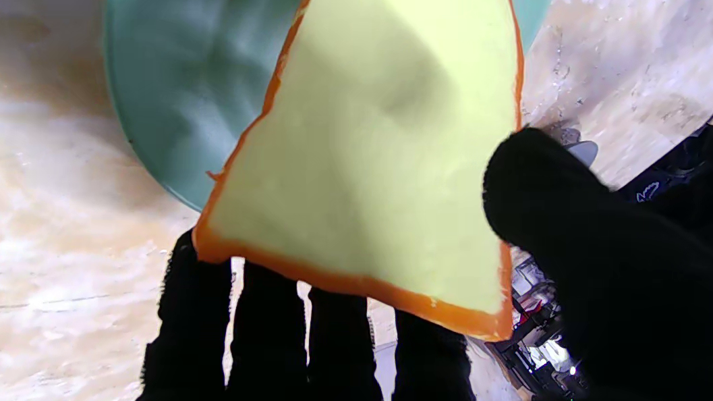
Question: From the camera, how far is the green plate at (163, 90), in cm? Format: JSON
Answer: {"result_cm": 11.4}

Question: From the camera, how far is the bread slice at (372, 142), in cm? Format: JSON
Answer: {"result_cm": 10.5}

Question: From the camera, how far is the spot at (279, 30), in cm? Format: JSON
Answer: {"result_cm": 12.8}

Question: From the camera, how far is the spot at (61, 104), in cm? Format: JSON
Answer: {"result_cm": 11.8}

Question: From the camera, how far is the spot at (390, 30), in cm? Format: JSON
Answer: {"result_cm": 11.3}

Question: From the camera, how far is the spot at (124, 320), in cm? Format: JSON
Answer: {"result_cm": 23.5}

